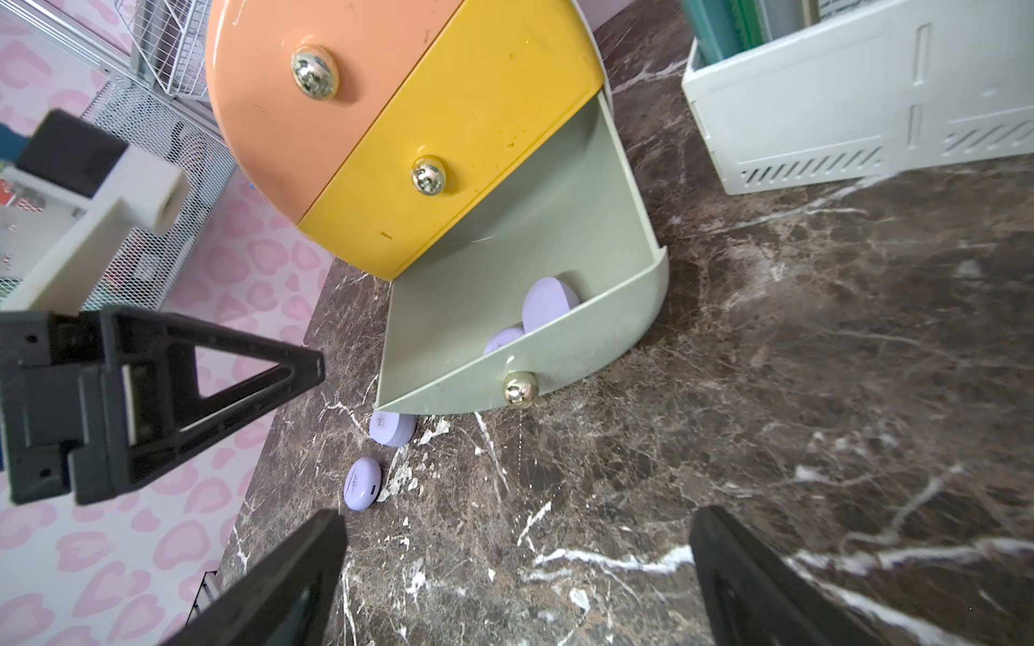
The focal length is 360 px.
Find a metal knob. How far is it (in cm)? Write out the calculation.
Position in the image: (314, 68)
Edges: (293, 78), (336, 66)
Apparent size = √((336 - 293)² + (78 - 66)²) = 45 px
Actual size ≈ 2.2 cm
Distance from the camera = focal length · actual size / apparent size = 360 · 2.2 / 45 = 17.6 cm
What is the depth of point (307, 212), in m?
0.249
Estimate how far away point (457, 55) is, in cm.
18.9
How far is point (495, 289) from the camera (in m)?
0.334
